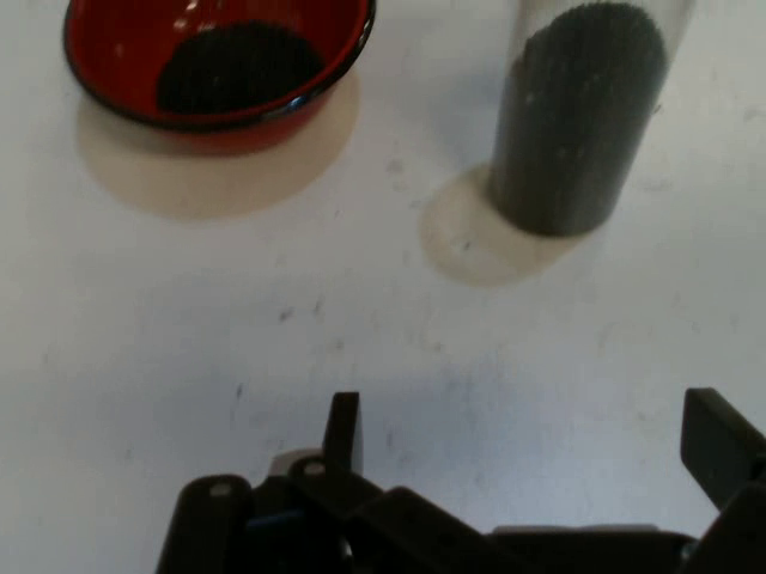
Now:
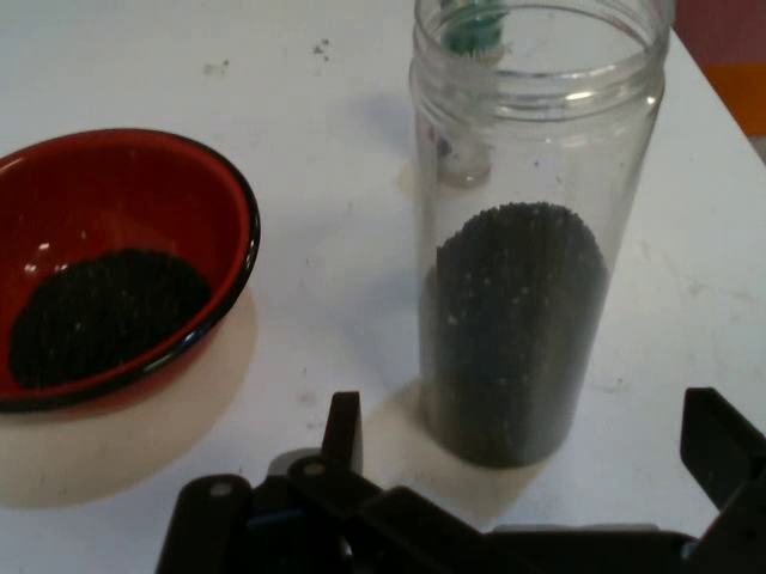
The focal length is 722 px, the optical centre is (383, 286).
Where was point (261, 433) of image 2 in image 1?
[357, 187]
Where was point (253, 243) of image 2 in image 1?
[368, 24]
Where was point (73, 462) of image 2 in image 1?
[208, 188]
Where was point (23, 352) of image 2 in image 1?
[169, 96]
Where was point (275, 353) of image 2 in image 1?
[373, 126]
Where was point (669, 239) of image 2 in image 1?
[738, 68]
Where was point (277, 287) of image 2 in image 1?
[379, 71]
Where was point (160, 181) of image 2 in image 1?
out of view
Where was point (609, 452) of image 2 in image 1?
[639, 237]
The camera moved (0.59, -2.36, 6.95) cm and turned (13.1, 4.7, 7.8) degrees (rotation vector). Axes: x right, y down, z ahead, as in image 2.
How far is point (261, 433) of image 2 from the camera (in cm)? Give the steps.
Same point in image 1: (357, 187)
Lens distortion: small
With the camera's turn undone = (357, 187) rotated by (-13.1, -4.7, -7.8) degrees = (296, 361)
Shift in y = 361 − 433 = -72 px
Pixels from centre = 361 − 286 = 75 px
Depth = (focal length × move down − pixels from centre × move ahead) ÷ shift = (722 × (-2.36) − 75 × 6.95) ÷ (-72) = (-1703.92 − 521.25) ÷ (-72) = -2225.17 ÷ (-72) = 30.9 cm
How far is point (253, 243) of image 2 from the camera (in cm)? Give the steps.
Same point in image 1: (368, 24)
Lens distortion: small
With the camera's turn undone = (368, 24) rotated by (-13.1, -4.7, -7.8) degrees = (288, 206)
Shift in y = 206 − 243 = -37 px
Pixels from centre = 206 − 286 = -80 px
Depth = (focal length × move down − pixels from centre × move ahead) ÷ shift = (722 × (-2.36) − (-80) × 6.95) ÷ (-37) = (-1703.92 − (-556)) ÷ (-37) = -1147.92 ÷ (-37) = 31.0 cm
